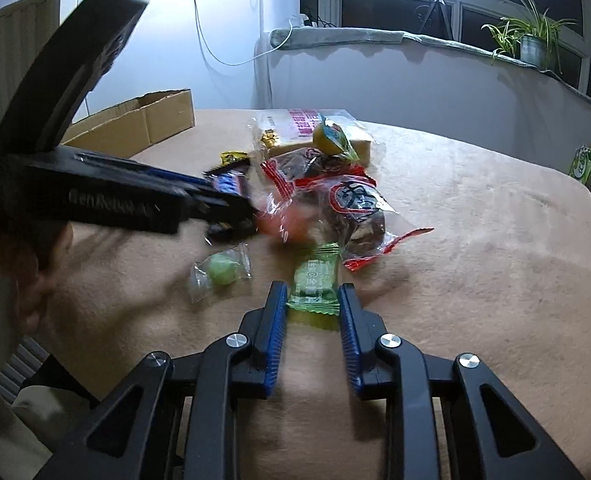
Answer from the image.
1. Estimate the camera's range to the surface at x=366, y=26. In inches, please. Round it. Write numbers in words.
forty-four inches
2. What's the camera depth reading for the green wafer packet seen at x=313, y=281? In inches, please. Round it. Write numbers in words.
five inches
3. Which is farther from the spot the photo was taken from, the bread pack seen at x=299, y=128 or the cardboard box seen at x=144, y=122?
the cardboard box
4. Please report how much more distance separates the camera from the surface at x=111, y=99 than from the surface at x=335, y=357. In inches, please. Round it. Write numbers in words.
eleven inches
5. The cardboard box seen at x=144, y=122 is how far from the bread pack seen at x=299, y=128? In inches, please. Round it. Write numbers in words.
nine inches
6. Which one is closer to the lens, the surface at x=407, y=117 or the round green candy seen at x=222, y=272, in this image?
the round green candy seen at x=222, y=272
